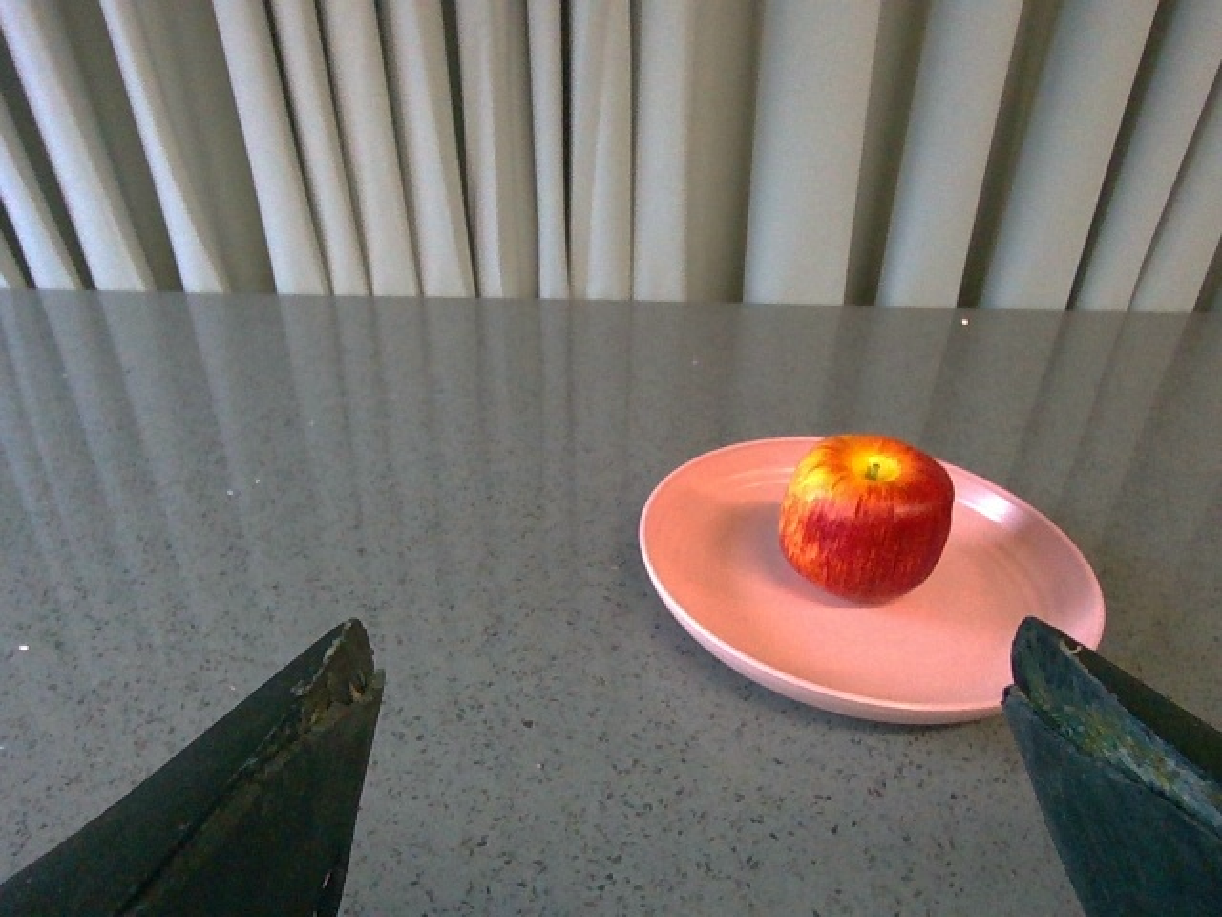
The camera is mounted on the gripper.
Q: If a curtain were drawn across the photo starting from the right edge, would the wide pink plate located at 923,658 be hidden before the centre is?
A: yes
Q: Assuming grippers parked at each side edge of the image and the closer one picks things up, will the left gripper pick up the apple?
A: no
